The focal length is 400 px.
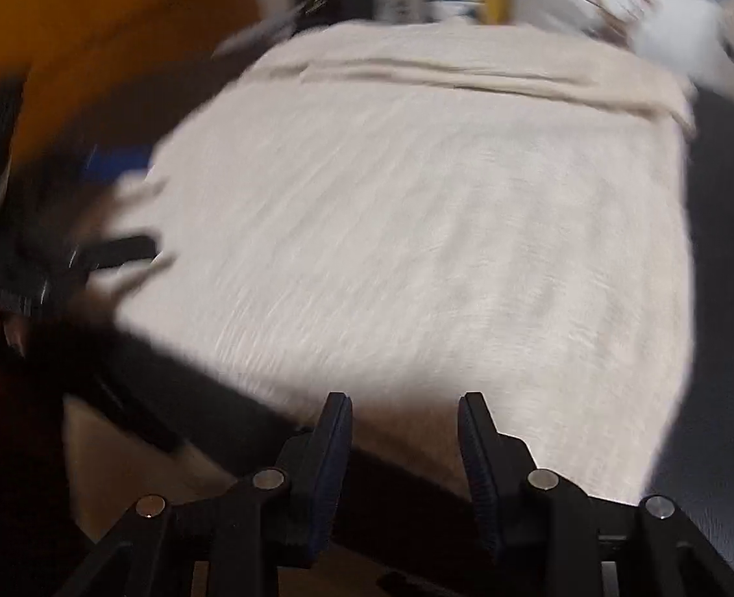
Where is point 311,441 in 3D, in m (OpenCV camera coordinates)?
(-0.014, 0.034, 0.092)

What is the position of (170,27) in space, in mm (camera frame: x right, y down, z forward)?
(-738, -963, 1067)

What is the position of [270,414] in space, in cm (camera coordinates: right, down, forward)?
(-3.9, 4.6, 15.3)

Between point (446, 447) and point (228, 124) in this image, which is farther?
point (228, 124)

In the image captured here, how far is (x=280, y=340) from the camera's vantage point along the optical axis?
17.3 cm

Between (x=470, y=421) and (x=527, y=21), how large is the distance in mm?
953

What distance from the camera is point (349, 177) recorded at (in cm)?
24.0

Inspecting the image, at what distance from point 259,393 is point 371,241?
0.301 ft

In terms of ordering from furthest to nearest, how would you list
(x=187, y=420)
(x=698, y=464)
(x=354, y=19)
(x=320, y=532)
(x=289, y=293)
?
(x=354, y=19)
(x=289, y=293)
(x=187, y=420)
(x=698, y=464)
(x=320, y=532)

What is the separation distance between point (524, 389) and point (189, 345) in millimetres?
153

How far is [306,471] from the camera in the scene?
81 mm

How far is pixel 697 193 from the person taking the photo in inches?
7.34

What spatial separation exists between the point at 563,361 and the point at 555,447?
0.115 ft

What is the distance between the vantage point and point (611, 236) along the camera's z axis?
17.3 cm

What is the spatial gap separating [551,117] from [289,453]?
0.931 ft

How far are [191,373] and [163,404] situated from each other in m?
0.021

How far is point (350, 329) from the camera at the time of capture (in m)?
0.169

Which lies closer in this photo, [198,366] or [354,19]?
[198,366]

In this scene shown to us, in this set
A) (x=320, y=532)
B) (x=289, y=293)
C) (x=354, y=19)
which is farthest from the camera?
(x=354, y=19)

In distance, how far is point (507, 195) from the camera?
0.204m

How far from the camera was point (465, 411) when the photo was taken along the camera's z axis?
10.0 centimetres

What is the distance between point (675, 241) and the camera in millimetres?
163

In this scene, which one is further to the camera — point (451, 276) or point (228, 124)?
point (228, 124)
